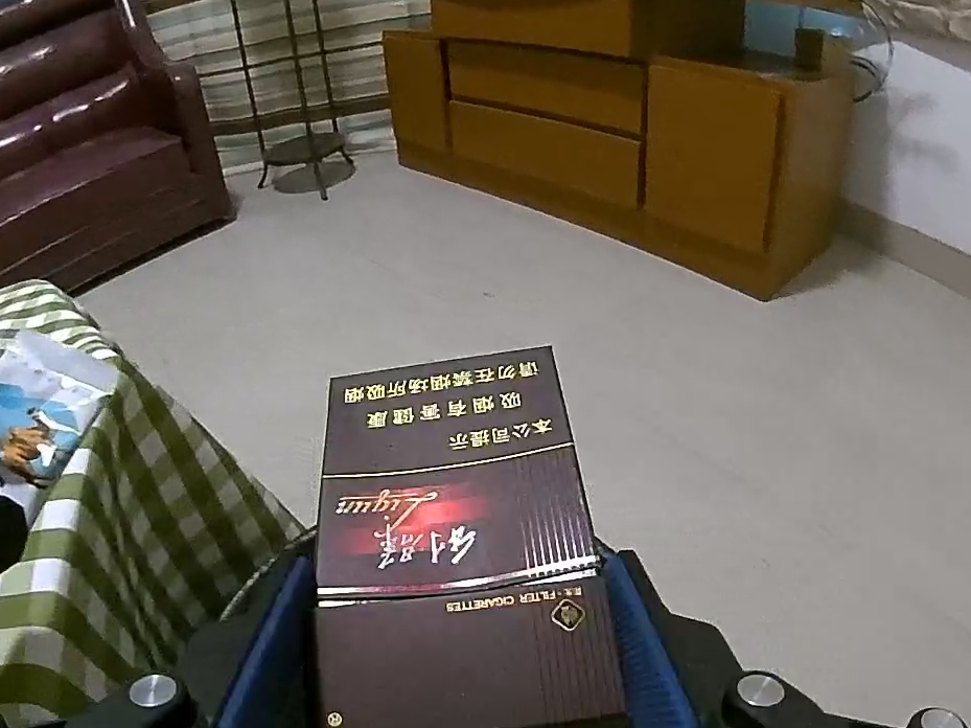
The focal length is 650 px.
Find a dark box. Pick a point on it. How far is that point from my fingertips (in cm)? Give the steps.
Where the fingertips would meet: pixel (466, 587), depth ≈ 12.9 cm
Dark box: pixel (462, 616), depth ≈ 10.4 cm
Forward = object depth - fingertip depth = 10.4 - 12.9 = -2.5 cm
Right of the fingertips ≈ -0.1 cm
Down from the fingertips ≈ -0.2 cm
Total distance = √(forward² + right² + down²) = √((-2.5)² + (-0.1)² + (-0.2)²) = 2.5 cm
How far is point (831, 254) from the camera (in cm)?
141.1
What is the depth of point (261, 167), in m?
2.07
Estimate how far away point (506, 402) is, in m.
0.13
